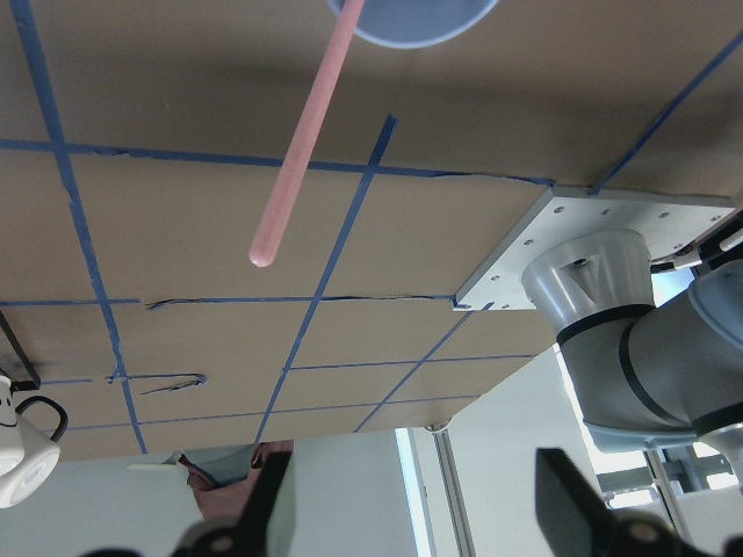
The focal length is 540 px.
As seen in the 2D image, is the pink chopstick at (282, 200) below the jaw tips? No
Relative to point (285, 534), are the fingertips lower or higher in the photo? Higher
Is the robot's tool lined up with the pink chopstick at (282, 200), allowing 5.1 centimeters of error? No
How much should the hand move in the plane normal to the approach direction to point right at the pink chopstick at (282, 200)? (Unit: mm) left by 49, up by 85
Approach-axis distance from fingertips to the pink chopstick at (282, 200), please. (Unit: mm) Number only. 62
